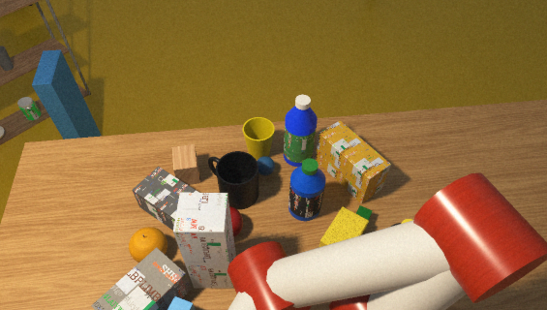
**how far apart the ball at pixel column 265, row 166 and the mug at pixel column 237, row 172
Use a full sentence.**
Between the ball at pixel column 265, row 166 and the mug at pixel column 237, row 172, the distance is 63 millimeters.

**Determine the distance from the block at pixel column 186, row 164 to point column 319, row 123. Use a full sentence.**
The distance separating the block at pixel column 186, row 164 and point column 319, row 123 is roughly 347 millimeters.

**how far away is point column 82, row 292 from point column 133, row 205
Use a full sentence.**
The distance from point column 133, row 205 to point column 82, row 292 is 190 millimeters.

